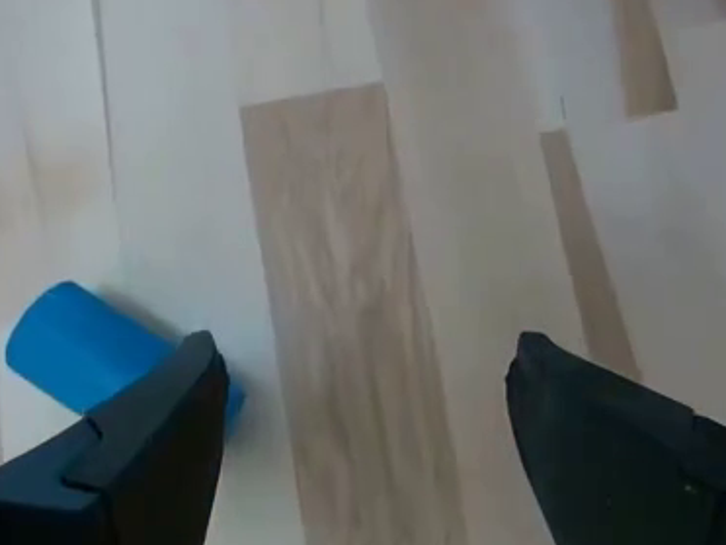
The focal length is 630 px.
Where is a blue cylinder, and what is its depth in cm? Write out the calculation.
Pixel: (82, 340)
Opposite edges: (54, 397), (113, 307)
Size in the image = sqrt((113 - 54)^2 + (397 - 307)^2) = 108 px
Real size ≈ 2.8 cm
Depth = focal length * real size / size in the image = 630 * 2.8 / 108 = 16.3 cm
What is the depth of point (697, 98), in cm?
19.1
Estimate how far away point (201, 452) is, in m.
0.087
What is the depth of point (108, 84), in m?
0.205
